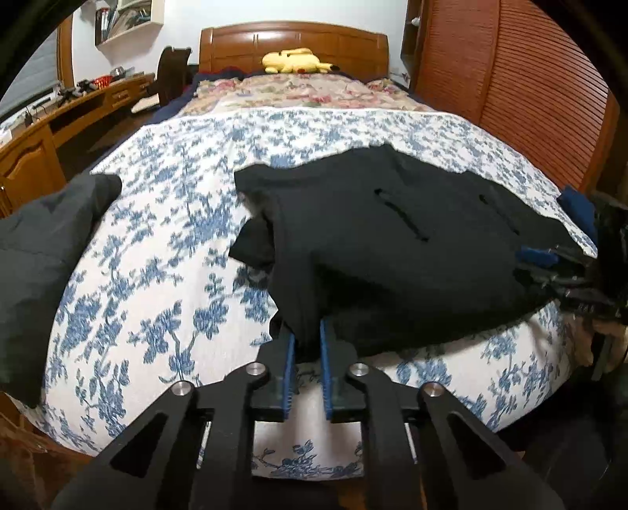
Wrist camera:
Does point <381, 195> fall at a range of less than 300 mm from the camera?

Yes.

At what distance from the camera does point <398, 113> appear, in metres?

Looks like 0.670 m.

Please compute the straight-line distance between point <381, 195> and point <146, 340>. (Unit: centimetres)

Just about 24.0 cm.

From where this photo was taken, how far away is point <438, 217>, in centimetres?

The depth is 20.7 cm.

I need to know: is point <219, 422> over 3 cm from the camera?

Yes.

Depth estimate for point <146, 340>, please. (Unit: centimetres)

Maybe 13.5 cm.

